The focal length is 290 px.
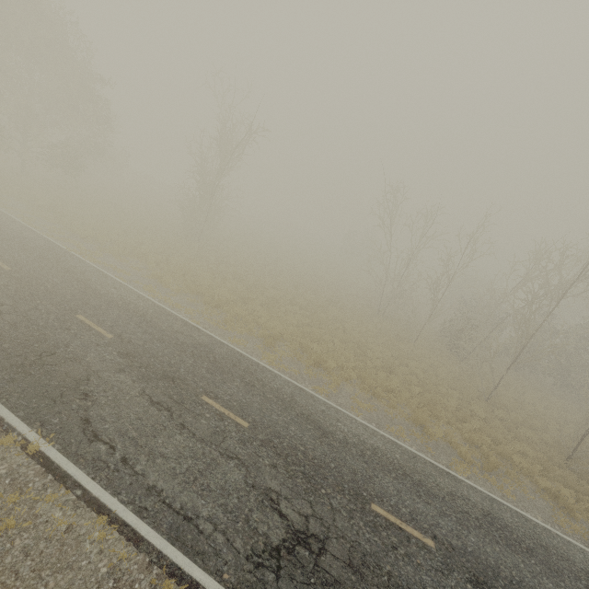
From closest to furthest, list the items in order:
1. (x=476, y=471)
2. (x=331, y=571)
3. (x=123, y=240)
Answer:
(x=331, y=571) < (x=476, y=471) < (x=123, y=240)

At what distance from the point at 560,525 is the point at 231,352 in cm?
1385

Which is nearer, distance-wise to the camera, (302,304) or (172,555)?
(172,555)

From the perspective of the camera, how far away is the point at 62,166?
2450cm

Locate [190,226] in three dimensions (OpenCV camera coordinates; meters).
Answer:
(-8.80, -5.75, 25.03)

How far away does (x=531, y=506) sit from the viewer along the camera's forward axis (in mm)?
11031

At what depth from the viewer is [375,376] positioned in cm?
1559

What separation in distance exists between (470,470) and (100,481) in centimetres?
1269

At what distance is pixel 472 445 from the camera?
13.3 metres

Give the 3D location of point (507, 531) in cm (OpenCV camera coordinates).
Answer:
(663, 737, 916)

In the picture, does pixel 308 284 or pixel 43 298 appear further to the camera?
pixel 308 284

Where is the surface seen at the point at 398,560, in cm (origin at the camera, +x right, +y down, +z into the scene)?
(247, 635, 702)

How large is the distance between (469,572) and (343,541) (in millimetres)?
3465

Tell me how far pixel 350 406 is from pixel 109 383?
902cm

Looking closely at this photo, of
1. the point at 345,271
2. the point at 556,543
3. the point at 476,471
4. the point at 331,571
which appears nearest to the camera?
the point at 331,571

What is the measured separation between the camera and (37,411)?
717cm

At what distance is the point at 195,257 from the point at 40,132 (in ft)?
52.6

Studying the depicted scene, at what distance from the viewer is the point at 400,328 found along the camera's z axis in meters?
26.1

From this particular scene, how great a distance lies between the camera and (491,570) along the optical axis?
770 cm

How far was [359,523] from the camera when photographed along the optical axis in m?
7.53

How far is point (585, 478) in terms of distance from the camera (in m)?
14.1

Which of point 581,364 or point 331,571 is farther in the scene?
point 581,364

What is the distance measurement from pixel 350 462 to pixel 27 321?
11452mm
